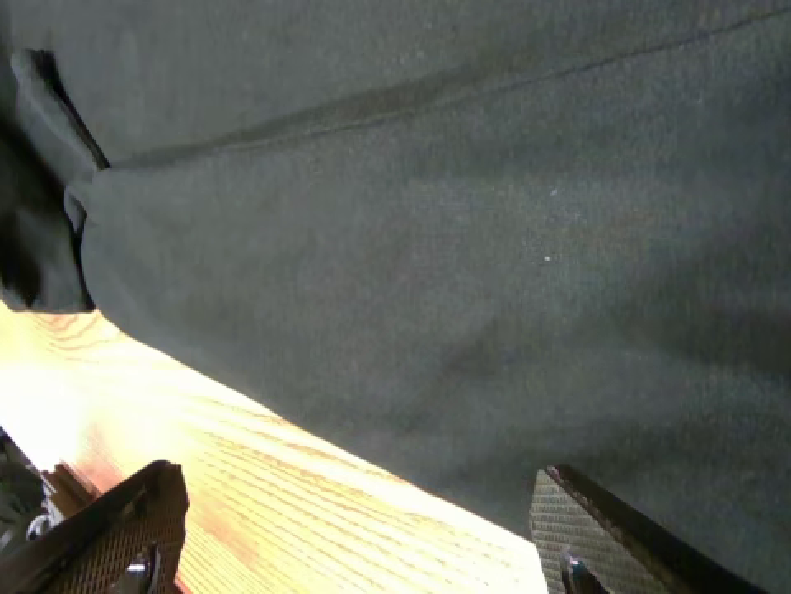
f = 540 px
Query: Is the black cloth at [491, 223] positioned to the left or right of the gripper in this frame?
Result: Right
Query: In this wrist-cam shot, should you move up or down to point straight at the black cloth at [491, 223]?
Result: Up
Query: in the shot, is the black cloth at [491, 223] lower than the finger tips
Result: Nope
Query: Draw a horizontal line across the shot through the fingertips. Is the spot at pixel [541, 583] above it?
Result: Nope
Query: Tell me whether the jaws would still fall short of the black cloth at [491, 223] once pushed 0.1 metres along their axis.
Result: Nope
